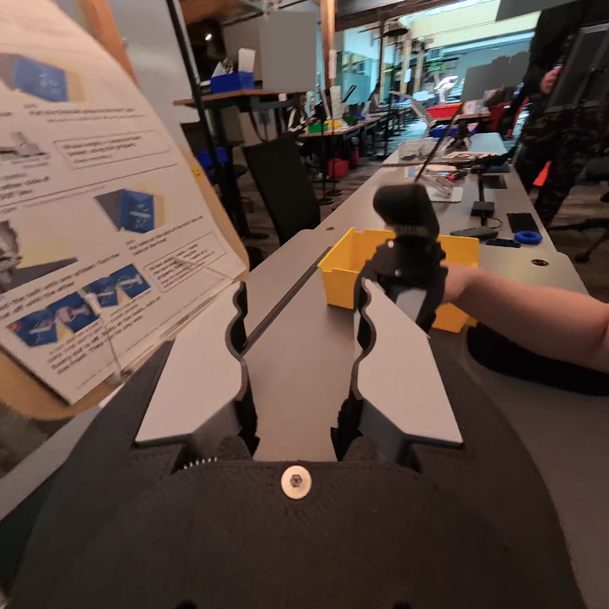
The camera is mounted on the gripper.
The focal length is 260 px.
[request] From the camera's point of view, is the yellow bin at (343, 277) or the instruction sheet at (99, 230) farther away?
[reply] yellow bin
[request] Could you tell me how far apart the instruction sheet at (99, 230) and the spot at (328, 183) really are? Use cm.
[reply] 453.6
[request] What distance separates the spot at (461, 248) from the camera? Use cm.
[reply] 55.9
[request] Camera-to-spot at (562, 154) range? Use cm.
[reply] 152.3
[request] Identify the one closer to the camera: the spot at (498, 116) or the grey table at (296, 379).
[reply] grey table at (296, 379)
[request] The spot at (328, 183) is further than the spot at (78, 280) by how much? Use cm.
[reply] 405.3
